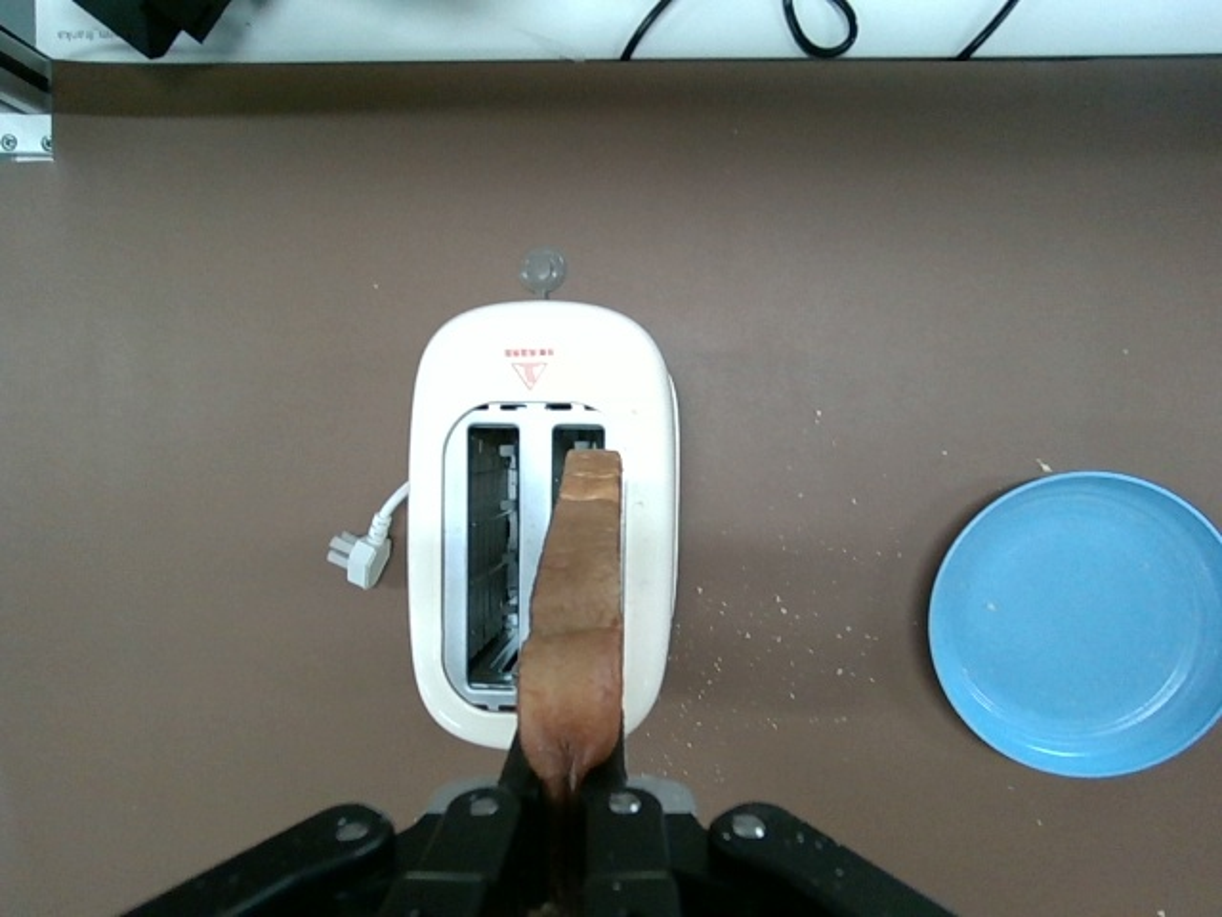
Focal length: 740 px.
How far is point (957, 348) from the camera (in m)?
0.496
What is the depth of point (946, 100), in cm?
49.1
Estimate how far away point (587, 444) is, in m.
0.374
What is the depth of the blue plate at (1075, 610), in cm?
48.5
